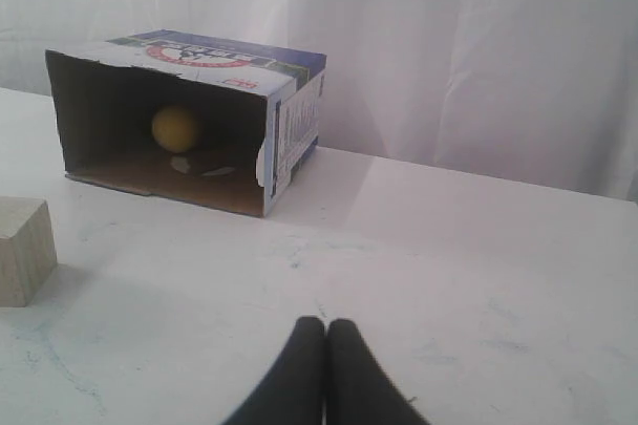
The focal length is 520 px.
my fingertips and the cube, less than 20 centimeters apart? Answer: No.
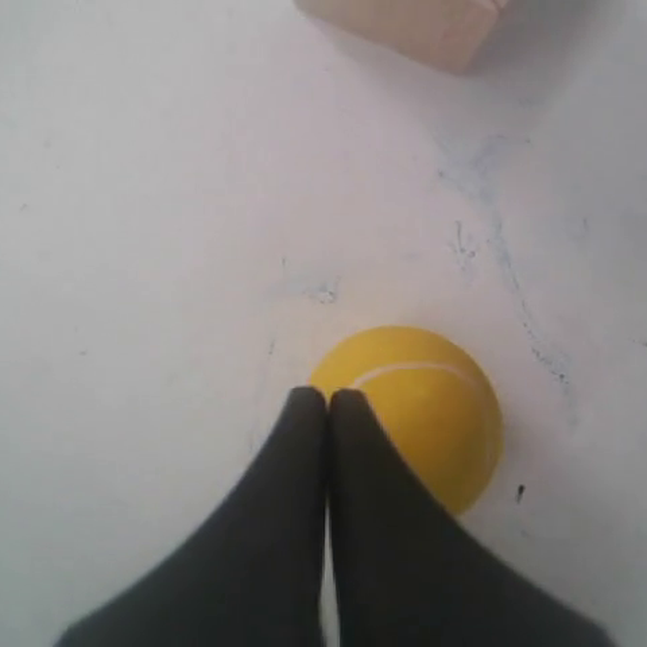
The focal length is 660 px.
my fingertips and the cube at x=422, y=28, less than 6.6 centimeters apart? Answer: No.
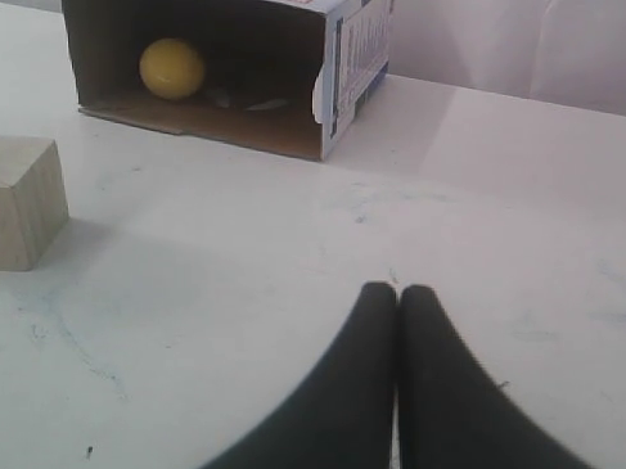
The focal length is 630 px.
my fingertips and the cube, less than 20 centimeters apart? Answer: No.
